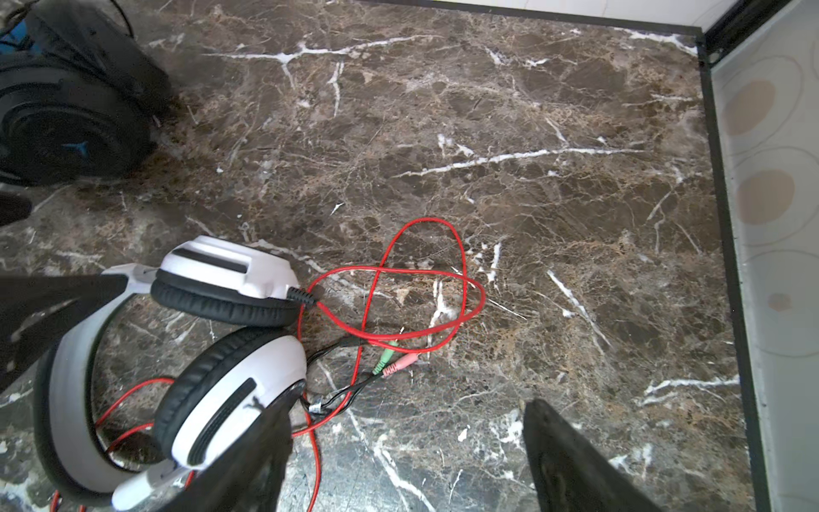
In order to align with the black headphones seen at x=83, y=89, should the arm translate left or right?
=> left
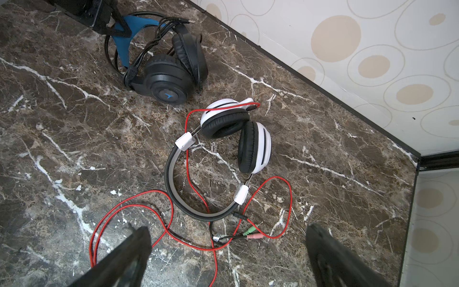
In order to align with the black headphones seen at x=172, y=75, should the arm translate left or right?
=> left
